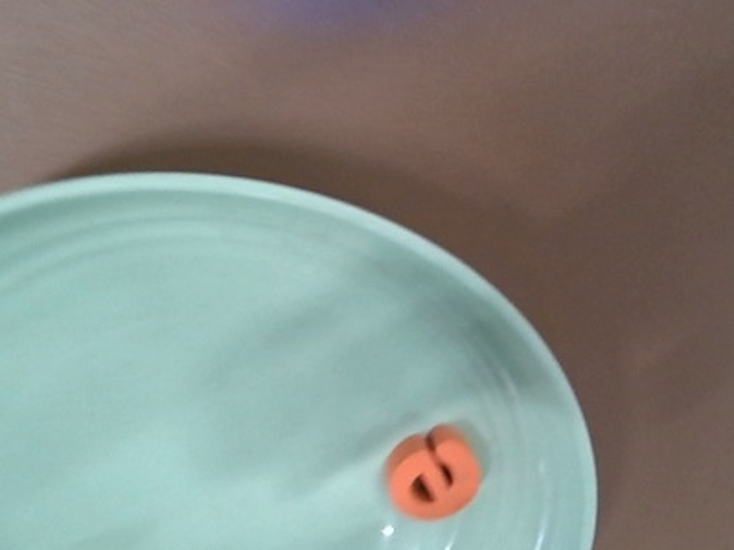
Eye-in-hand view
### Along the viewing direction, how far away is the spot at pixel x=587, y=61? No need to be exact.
6 inches

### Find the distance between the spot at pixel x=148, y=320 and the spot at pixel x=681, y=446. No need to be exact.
6 inches

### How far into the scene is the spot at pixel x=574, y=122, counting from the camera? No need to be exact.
7 inches

